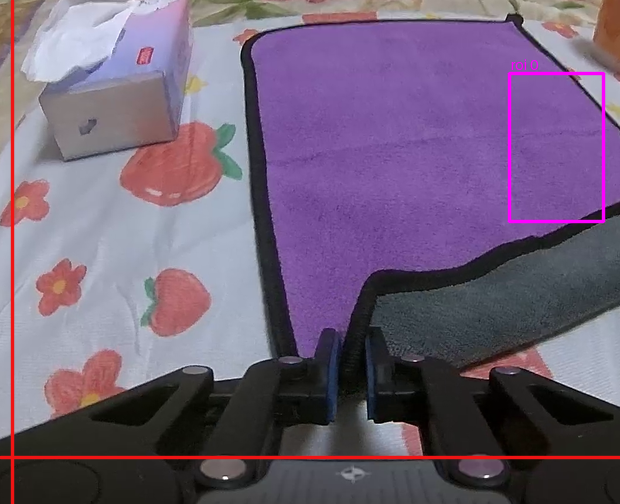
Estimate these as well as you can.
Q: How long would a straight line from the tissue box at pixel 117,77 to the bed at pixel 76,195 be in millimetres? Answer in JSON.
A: {"estimate_mm": 79}
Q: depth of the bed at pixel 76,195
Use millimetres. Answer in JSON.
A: {"estimate_mm": 255}
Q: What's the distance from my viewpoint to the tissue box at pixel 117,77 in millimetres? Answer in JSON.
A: {"estimate_mm": 239}
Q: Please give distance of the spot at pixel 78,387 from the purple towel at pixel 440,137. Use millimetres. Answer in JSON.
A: {"estimate_mm": 259}
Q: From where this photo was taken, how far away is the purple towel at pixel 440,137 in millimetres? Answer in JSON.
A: {"estimate_mm": 274}
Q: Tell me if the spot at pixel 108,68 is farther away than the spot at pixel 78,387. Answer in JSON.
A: {"estimate": true}
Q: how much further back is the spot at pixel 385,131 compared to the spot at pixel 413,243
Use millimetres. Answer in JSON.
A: {"estimate_mm": 54}
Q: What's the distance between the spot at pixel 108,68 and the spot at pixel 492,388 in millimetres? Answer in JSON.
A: {"estimate_mm": 273}
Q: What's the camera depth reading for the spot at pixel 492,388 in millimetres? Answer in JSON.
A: {"estimate_mm": 87}
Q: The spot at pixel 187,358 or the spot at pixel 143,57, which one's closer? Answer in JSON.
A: {"estimate": "spot at pixel 187,358"}
